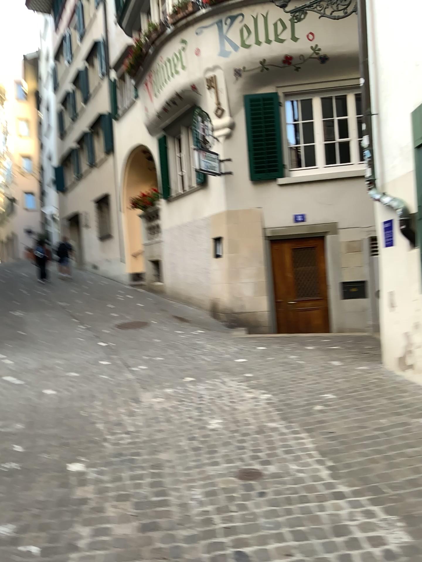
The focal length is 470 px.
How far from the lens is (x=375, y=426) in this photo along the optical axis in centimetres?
344

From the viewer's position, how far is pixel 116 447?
3.38 m

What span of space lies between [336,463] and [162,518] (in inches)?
43.9

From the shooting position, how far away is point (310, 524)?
2.30 m

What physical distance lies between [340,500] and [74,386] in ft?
10.2

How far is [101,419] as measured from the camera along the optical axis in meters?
3.97

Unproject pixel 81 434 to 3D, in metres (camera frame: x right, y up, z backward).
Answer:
(-1.00, -1.24, -3.65)

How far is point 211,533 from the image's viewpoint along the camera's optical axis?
2.33 metres

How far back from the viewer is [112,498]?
2.68 metres

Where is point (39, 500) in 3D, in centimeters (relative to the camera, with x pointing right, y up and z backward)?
(-97, -128, -267)

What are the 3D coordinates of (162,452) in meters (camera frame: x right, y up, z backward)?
(-0.33, -1.23, -3.27)

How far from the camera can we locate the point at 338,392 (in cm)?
433

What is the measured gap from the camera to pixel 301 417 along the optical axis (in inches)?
149

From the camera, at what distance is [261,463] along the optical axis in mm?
2990
